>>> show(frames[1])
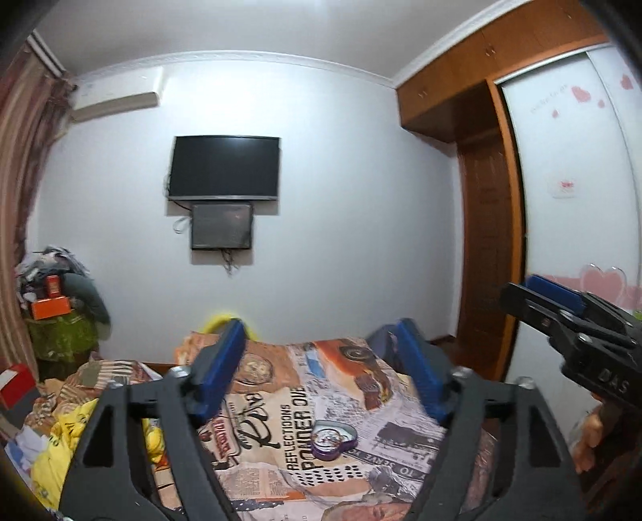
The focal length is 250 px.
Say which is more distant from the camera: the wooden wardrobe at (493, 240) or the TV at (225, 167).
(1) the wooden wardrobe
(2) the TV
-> 1
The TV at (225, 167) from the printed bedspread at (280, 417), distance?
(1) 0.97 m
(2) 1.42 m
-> 2
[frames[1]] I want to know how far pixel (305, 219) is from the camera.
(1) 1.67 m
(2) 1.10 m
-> 1
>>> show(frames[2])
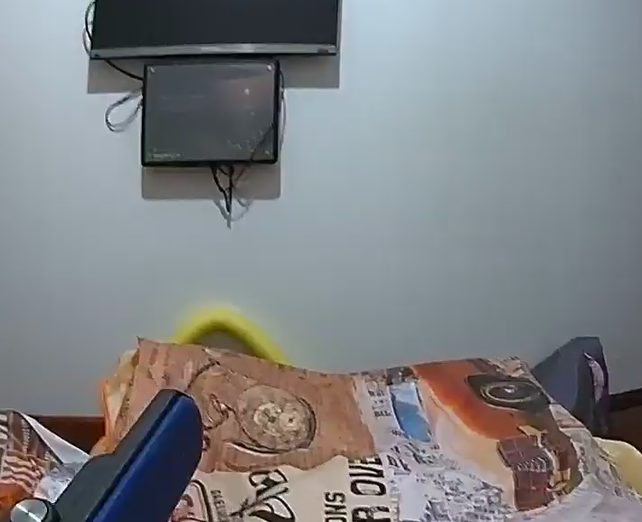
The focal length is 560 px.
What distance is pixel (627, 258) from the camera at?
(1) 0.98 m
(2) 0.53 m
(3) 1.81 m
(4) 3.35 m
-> 3
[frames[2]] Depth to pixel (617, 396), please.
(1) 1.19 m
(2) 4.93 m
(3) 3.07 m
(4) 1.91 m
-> 4
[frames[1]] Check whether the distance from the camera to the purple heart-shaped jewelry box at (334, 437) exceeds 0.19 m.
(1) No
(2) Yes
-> 2
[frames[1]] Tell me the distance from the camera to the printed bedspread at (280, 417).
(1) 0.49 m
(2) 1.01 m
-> 1
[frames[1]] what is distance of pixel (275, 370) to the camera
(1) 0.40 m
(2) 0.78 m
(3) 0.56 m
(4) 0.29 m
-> 2
